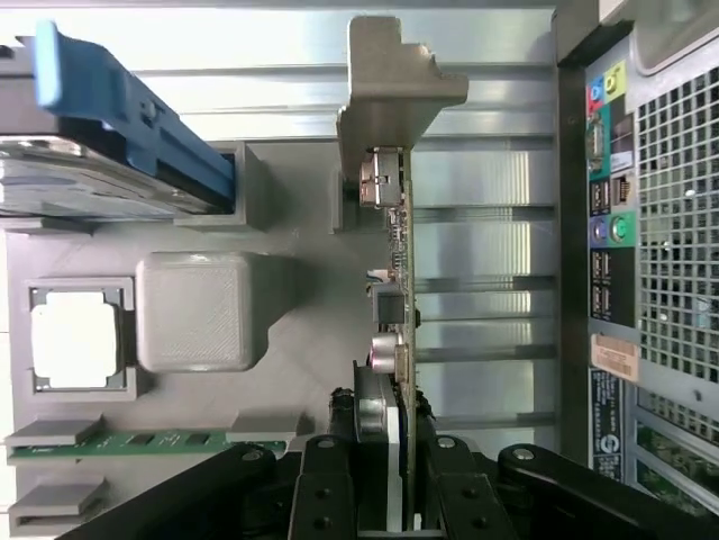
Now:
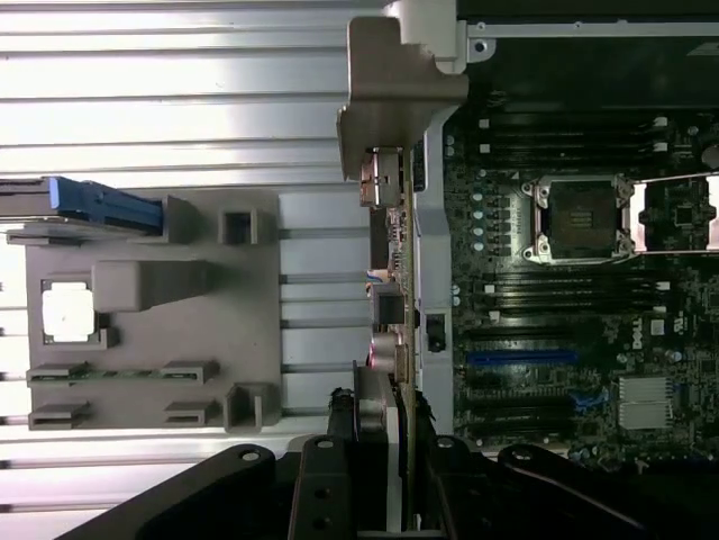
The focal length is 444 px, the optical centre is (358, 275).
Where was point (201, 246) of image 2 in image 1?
[286, 235]
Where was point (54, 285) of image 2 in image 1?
[51, 296]
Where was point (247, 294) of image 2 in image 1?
[358, 309]
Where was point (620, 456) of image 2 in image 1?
out of view
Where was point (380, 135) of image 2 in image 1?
on the gripper
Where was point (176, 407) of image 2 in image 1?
hidden
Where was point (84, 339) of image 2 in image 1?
[101, 383]
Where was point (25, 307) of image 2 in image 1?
[6, 332]
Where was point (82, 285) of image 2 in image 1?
[99, 296]
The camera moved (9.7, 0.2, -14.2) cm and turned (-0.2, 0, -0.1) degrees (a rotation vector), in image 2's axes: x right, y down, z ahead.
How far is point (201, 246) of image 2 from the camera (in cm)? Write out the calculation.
Same point in image 1: (286, 235)
Lens distortion: small
Corrected for the turn = (286, 235) rotated by (0.2, 0, 0.1) degrees = (286, 233)
Shift in x = 286 - 201 = 85 px
Pixels from centre = 286 - 358 = -72 px
Depth = (focal length * move right - pixels from centre * move ahead) / shift = (444 * 9.7 - (-72) * (-14.2)) / 85 = (4306.8 - 1022.4) / 85 = 3284.4 / 85 = 38.6 cm
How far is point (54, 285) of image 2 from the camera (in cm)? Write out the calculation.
Same point in image 1: (51, 296)
Lens distortion: small
Corrected for the turn = (51, 296) rotated by (0.2, 0, 0.1) degrees = (51, 294)
Shift in y = 294 - 285 = 9 px, too small to triangulate
Depth: about 36.7 cm
